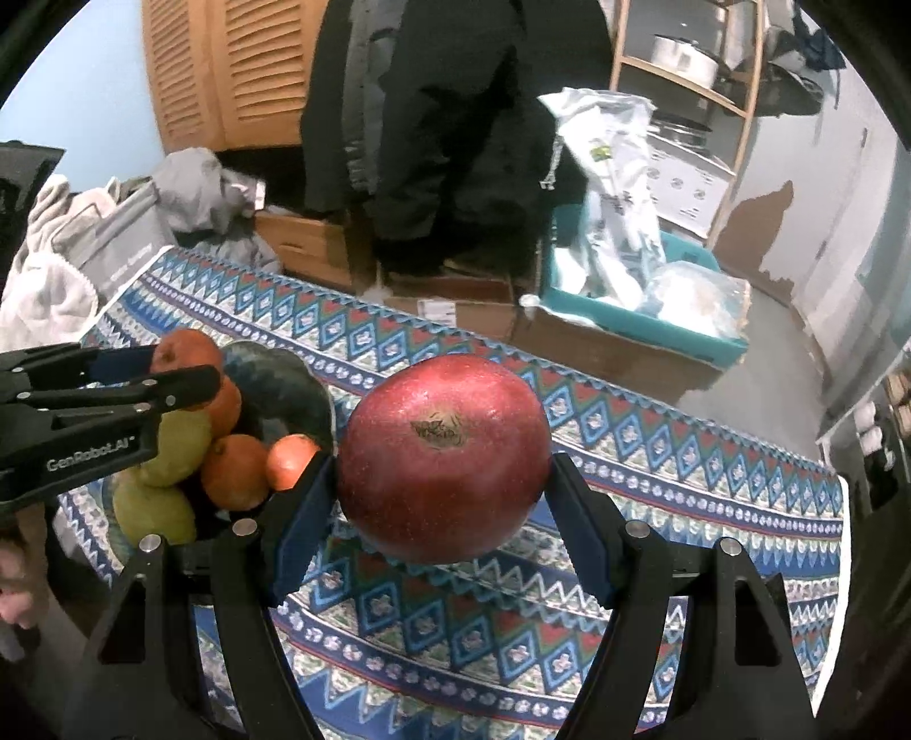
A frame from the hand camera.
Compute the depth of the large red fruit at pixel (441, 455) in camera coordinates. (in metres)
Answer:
0.090 m
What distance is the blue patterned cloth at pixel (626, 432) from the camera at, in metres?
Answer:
0.286 m
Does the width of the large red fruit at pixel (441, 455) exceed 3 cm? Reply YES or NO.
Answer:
YES
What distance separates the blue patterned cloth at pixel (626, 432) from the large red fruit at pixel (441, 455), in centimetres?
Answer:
26.2 cm
